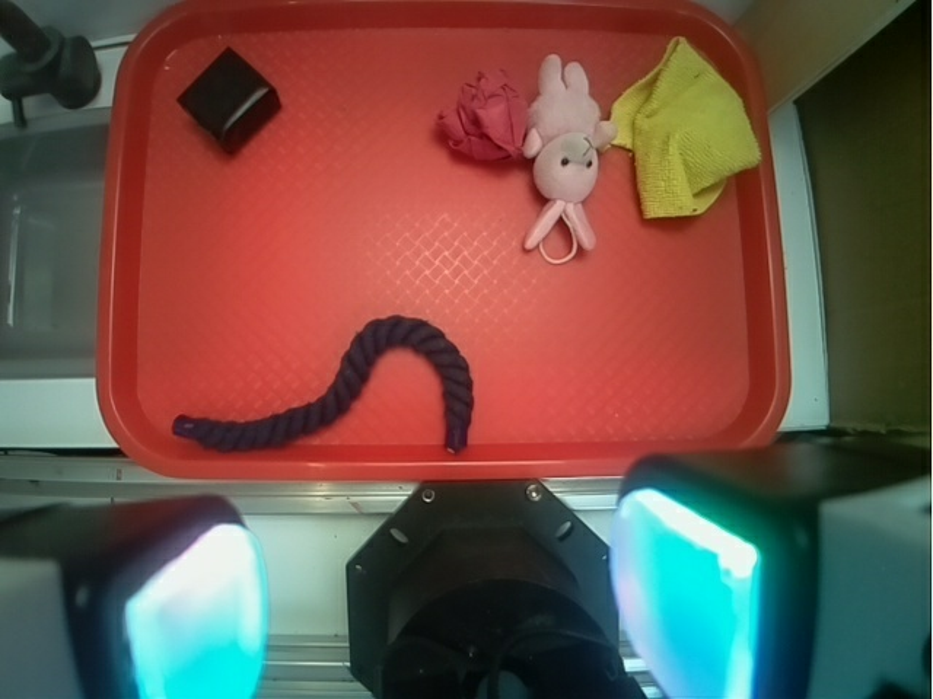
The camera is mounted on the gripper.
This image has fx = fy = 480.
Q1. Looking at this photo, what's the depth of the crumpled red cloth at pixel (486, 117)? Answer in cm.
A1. ~25.1cm.

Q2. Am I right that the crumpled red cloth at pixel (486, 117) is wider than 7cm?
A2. No.

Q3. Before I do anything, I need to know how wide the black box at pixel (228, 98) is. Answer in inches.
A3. ~1.8in.

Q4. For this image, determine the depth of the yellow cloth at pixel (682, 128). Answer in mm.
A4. ~264mm.

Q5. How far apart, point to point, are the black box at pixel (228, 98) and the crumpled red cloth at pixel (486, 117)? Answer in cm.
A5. ~14.7cm.

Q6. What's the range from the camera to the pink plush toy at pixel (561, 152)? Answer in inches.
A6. ~10.1in.

